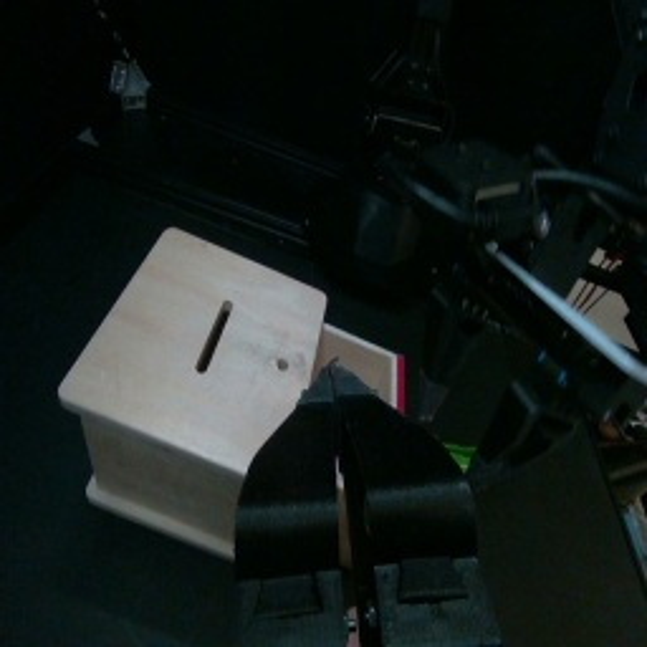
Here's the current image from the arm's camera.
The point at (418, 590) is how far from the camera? approximately 3 in
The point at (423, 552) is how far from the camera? approximately 3 in
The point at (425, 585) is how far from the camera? approximately 3 in
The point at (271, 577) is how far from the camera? approximately 3 in
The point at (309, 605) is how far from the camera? approximately 3 in
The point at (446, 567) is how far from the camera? approximately 3 in
